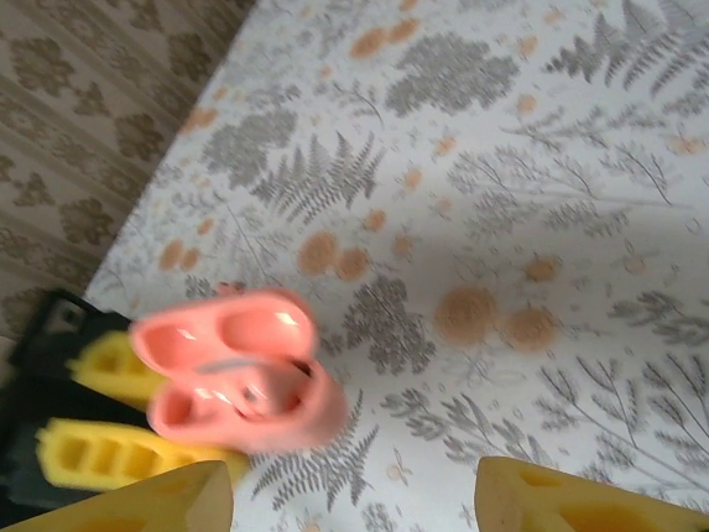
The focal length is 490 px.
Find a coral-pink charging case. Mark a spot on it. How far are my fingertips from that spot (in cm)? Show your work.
Where the fingertips would meet: at (353, 480), depth ≈ 9.3 cm
Coral-pink charging case: at (254, 337), depth ≈ 13.9 cm
Forward = object depth − fingertip depth = 13.9 − 9.3 = 4.6 cm
Right of the fingertips ≈ -2.8 cm
Down from the fingertips ≈ -2.4 cm
Distance = √(forward² + right² + down²) = √(4.6² + (-2.8)² + (-2.4)²) = 5.9 cm
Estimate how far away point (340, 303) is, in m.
0.367
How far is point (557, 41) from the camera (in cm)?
35.1
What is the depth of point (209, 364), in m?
0.146
